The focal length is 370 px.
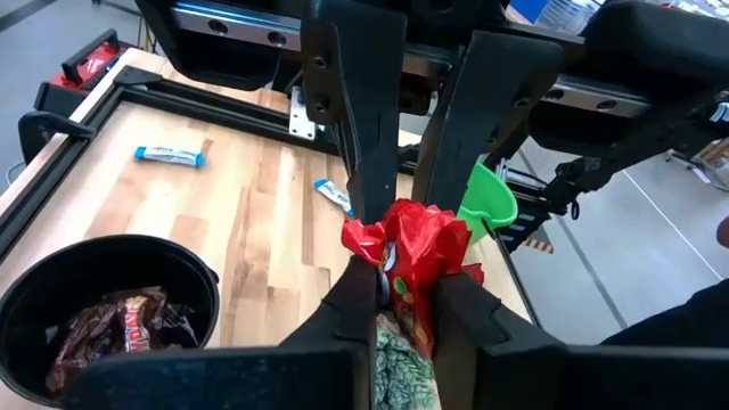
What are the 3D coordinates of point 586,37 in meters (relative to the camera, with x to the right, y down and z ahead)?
(0.074, -0.058, 0.123)

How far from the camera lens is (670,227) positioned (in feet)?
11.38

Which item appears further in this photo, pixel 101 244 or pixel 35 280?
pixel 101 244

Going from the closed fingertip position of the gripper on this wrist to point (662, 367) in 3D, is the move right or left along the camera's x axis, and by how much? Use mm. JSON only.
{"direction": "right", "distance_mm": 18}

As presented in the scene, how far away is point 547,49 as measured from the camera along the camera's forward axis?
101mm

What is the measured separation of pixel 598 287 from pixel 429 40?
2.71 metres

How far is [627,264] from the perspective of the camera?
8.743 ft

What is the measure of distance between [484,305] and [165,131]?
66.0 centimetres

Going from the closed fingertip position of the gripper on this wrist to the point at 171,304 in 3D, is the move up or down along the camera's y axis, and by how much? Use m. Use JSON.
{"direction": "down", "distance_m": 0.075}

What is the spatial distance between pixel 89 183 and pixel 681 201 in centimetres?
525.9

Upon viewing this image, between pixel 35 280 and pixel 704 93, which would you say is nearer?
pixel 704 93

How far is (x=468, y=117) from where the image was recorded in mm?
108

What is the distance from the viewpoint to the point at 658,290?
101.57 inches

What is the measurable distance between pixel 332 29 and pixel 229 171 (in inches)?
21.50

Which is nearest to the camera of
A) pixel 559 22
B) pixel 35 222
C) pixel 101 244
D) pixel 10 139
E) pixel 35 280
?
pixel 35 280

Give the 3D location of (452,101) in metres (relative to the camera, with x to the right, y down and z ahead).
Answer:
(0.025, -0.031, 0.107)

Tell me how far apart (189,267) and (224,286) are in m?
0.12

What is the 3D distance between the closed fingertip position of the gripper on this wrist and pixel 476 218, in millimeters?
465

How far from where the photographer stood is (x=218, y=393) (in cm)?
3.6

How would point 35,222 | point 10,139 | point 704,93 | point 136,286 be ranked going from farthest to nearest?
point 10,139
point 35,222
point 136,286
point 704,93

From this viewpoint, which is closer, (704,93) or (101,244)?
(704,93)

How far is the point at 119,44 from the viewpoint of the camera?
1.44 metres

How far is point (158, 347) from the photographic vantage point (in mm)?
322

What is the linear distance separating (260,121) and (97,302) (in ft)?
1.50

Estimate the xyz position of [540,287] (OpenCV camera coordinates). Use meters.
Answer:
(0.988, 0.450, 2.103)

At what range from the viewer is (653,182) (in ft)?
13.63

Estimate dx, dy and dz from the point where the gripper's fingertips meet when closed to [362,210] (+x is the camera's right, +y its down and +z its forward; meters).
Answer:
(-0.012, -0.019, -0.005)
